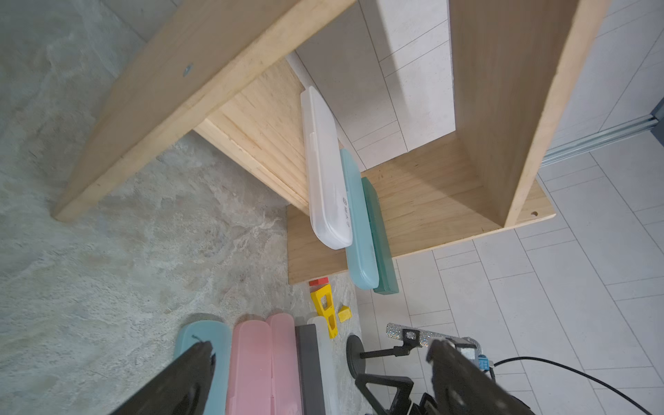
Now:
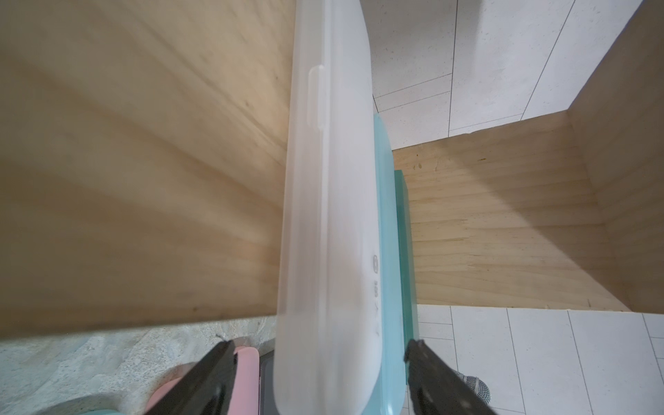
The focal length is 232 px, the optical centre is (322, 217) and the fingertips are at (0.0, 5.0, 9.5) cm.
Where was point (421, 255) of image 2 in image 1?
[390, 228]
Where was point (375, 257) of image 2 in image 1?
[343, 198]
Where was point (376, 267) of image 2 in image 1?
[345, 203]
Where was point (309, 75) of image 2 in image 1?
[309, 136]
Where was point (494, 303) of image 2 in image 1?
[435, 243]
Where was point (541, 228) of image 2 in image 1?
[453, 196]
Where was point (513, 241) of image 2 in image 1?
[439, 206]
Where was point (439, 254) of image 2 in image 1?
[400, 224]
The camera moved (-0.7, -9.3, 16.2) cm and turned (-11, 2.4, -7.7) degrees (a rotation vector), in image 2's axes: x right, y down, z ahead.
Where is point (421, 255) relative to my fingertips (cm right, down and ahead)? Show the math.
Same point in image 1: (390, 228)
Lens distortion: small
Without the rotation = (390, 228) rotated by (11, -2.4, 7.7) degrees = (381, 192)
Parallax in y = 192 − 255 = -63 px
Pixels from centre = 192 − 217 = -25 px
Depth = (focal length × move down − pixels from centre × move ahead) / parallax = (232 × (-9.3) − (-25) × 16.2) / (-63) = (-2157.6 − (-405)) / (-63) = -1752.6 / (-63) = 27.8 cm
Right of the camera ≈ 11.8 cm
Down from the camera ≈ 4.2 cm
From the fingertips = (right, down, depth) − fingertips = (11.8, 4.2, 27.8) − (0.0, 5.0, 9.5) = (11.8, -0.8, 18.3) cm
Is that point where the fingertips would close? no
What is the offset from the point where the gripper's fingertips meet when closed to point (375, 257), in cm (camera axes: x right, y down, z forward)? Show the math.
Same point in image 1: (343, 198)
Lens distortion: small
Without the rotation = (343, 198) rotated by (11, -2.4, 7.7) degrees = (339, 155)
Parallax in y = 155 − 257 = -102 px
Pixels from centre = 155 − 217 = -62 px
Depth = (focal length × move down − pixels from centre × move ahead) / parallax = (232 × (-9.3) − (-62) × 16.2) / (-102) = (-2157.6 − (-1004.4)) / (-102) = -1153.2 / (-102) = 11.3 cm
Right of the camera ≈ 2.6 cm
Down from the camera ≈ 1.8 cm
From the fingertips = (right, down, depth) − fingertips = (2.6, 1.8, 11.3) − (0.0, 5.0, 9.5) = (2.6, -3.2, 1.8) cm
Is that point where the fingertips would close? no
